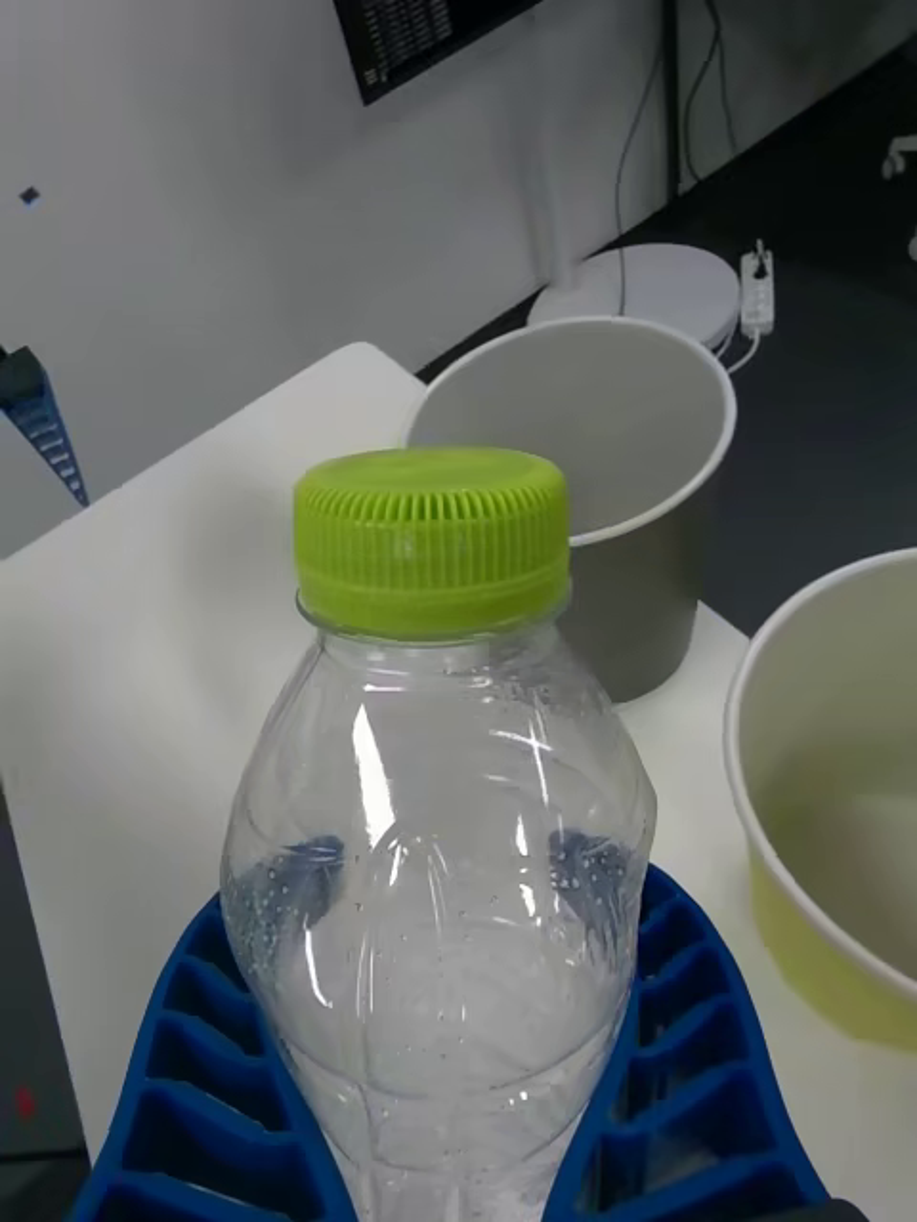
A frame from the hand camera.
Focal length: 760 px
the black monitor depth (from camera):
130.3 cm
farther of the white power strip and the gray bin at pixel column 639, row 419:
The white power strip
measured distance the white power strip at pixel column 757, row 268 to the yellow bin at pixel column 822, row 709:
199.3 cm
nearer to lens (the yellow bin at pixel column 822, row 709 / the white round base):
The yellow bin
